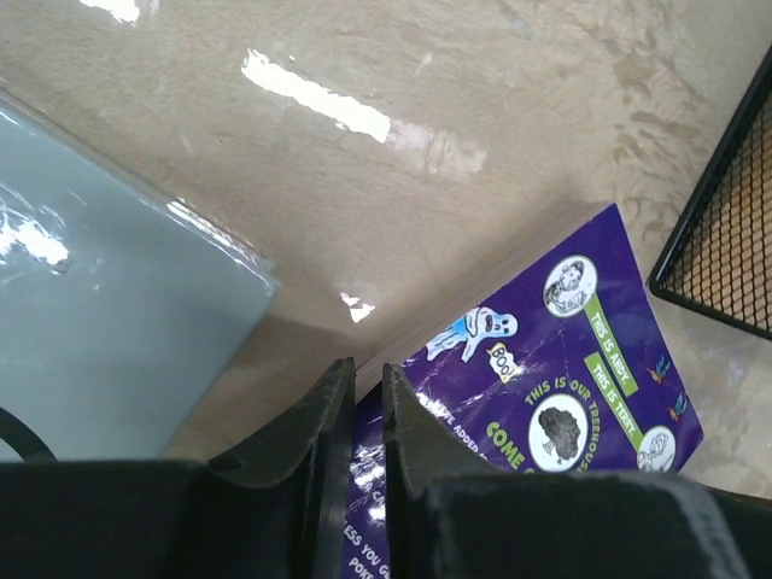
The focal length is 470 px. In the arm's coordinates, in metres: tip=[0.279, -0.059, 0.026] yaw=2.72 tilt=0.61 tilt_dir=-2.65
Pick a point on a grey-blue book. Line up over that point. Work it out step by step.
Grey-blue book: at (110, 314)
Spot straight below the gripper: (349, 346)
Offset right in the picture: about -0.066 m
Offset up in the picture: about 0.032 m
Picture right, in the arm's axes = (cos(yaw), sin(yaw)) = (cos(2.72), sin(2.72)) = (-0.912, 0.409)
Picture up, in the arm's axes = (-sin(yaw), cos(yaw)) = (-0.409, -0.912)
Move = offset right * picture right + offset up * picture up = -0.066 * (-0.912, 0.409) + 0.032 * (-0.409, -0.912) = (0.047, -0.056) m
New position = tip + move = (0.279, -0.059) + (0.047, -0.056) = (0.326, -0.115) m
Length of the move = sqrt(0.047^2 + (-0.056)^2) = 0.073 m
Lined up before moving (within 0.02 m)? 0.073 >= 0.02, so no
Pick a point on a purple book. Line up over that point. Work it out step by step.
Purple book: at (543, 386)
Spot straight below the gripper: (349, 346)
Offset right in the picture: about 0.064 m
Offset up in the picture: about -0.015 m
Picture right, in the arm's axes = (cos(yaw), sin(yaw)) = (cos(2.72), sin(2.72)) = (-0.912, 0.409)
Picture up, in the arm's axes = (-sin(yaw), cos(yaw)) = (-0.409, -0.912)
Move = offset right * picture right + offset up * picture up = 0.064 * (-0.912, 0.409) + (-0.015) * (-0.409, -0.912) = (-0.052, 0.040) m
New position = tip + move = (0.279, -0.059) + (-0.052, 0.040) = (0.227, -0.019) m
Length of the move = sqrt((-0.052)^2 + 0.040^2) = 0.066 m
Lined up before moving (within 0.02 m)? 0.066 >= 0.02, so no
